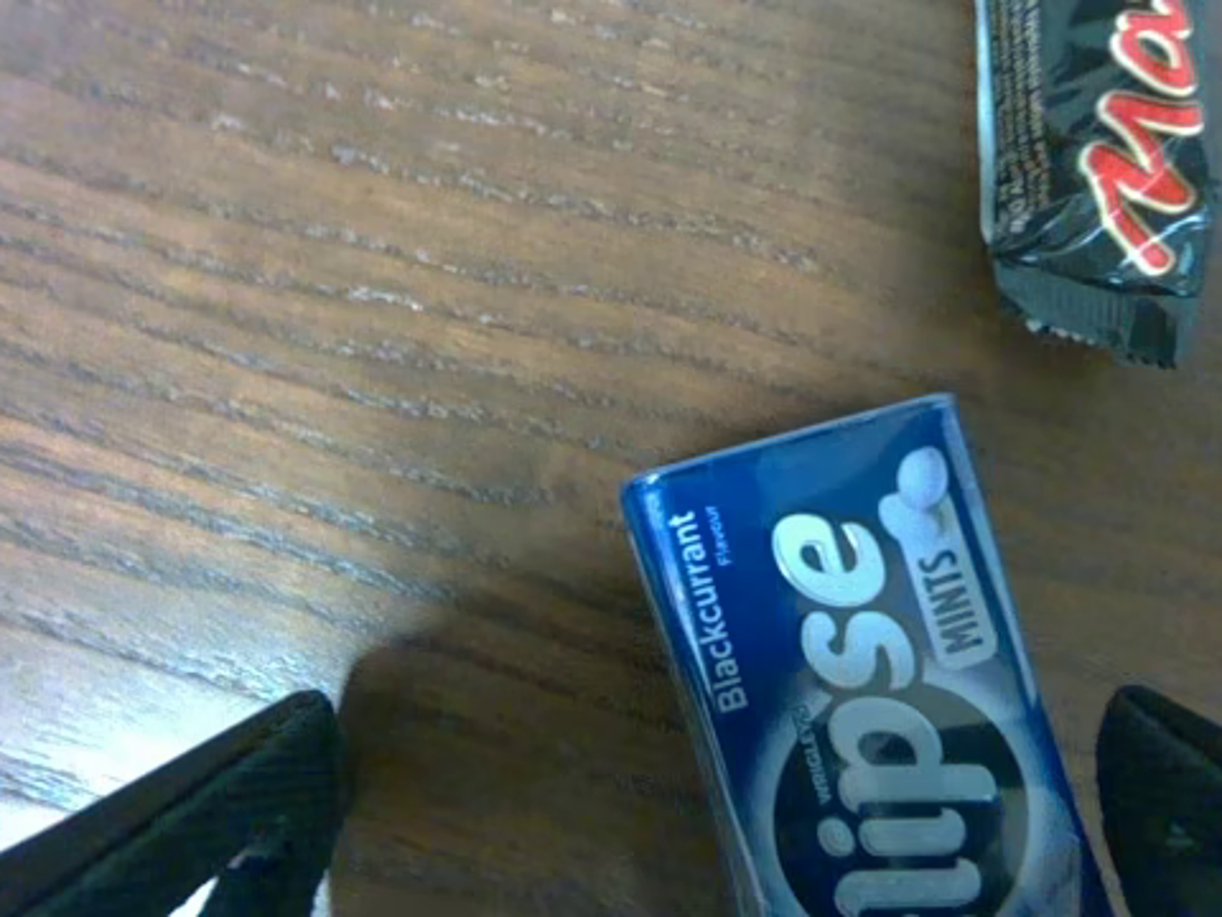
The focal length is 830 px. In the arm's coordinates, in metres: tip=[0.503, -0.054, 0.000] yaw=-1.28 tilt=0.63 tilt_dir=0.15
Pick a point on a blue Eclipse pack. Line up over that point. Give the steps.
Blue Eclipse pack: at (808, 533)
Where the gripper would land: (706, 758)
Offset right in the picture ≈ 0.009 m
Offset up in the picture ≈ 0.024 m
Picture right, in the arm's axes = (cos(yaw), sin(yaw)) = (cos(-1.28), sin(-1.28)) = (0.287, -0.958)
Picture up, in the arm's axes = (-sin(yaw), cos(yaw)) = (0.958, 0.287)
Move = offset right × picture right + offset up × picture up = 0.009 × (0.287, -0.958) + 0.024 × (0.958, 0.287) = (0.026, -0.002) m
Goal = tip + move = (0.503, -0.054) + (0.026, -0.002) = (0.529, -0.056) m
Length of the move = √(0.026² + (-0.002)²) = 0.026 m
Already lined up (within 0.02 m)? 0.026 ≥ 0.02, so no
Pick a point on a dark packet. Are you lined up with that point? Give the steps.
Dark packet: at (1090, 64)
Where the gripper would land: (706, 758)
Offset right in the picture ≈ 0.047 m
Offset up in the picture ≈ 0.084 m
Picture right, in the arm's axes = (cos(yaw), sin(yaw)) = (cos(-1.28), sin(-1.28)) = (0.287, -0.958)
Picture up, in the arm's axes = (-sin(yaw), cos(yaw)) = (0.958, 0.287)
Move = offset right × picture right + offset up × picture up = 0.047 × (0.287, -0.958) + 0.084 × (0.958, 0.287) = (0.094, -0.021) m
Goal = tip + move = (0.503, -0.054) + (0.094, -0.021) = (0.597, -0.075) m
Length of the move = √(0.094² + (-0.021)²) = 0.096 m
Lined up (within 0.02 m)? 0.096 ≥ 0.02, so no
